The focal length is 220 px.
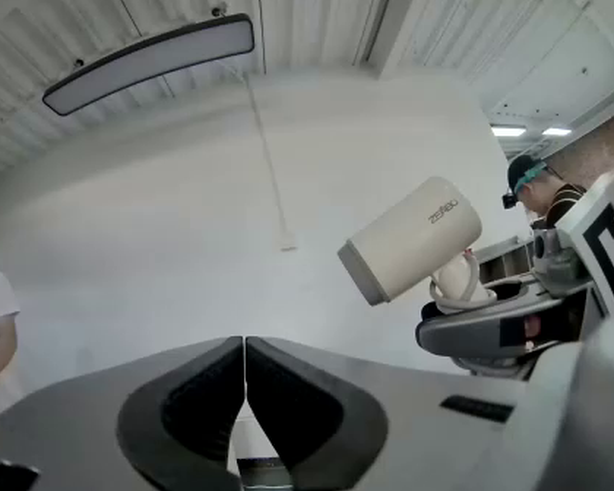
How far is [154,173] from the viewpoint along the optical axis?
111.6cm

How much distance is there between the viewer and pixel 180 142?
45.92 inches

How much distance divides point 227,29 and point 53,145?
1.865 metres

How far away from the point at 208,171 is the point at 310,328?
105.7 centimetres

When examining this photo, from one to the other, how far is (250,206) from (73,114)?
1.572 meters

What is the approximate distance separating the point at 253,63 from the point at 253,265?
1.365 meters

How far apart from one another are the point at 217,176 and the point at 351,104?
1.025m

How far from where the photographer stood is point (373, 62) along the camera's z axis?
1.420 m

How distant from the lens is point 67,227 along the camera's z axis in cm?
96.7

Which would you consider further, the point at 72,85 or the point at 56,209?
the point at 56,209

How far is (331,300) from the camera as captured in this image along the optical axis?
3.855ft

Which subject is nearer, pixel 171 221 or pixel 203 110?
pixel 171 221

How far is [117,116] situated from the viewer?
1117 millimetres

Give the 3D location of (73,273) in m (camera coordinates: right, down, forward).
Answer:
(-1.509, 0.229, 0.945)

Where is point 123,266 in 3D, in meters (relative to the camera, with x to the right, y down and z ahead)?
(-1.072, 0.148, 1.019)

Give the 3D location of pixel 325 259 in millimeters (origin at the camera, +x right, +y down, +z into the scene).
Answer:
(98, 74, 1198)

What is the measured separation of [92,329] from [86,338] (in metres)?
0.090

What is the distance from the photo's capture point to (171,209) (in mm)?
1107

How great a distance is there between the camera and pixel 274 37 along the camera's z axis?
1057mm

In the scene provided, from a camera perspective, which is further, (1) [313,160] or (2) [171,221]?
(1) [313,160]

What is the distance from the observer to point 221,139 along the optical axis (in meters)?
1.207
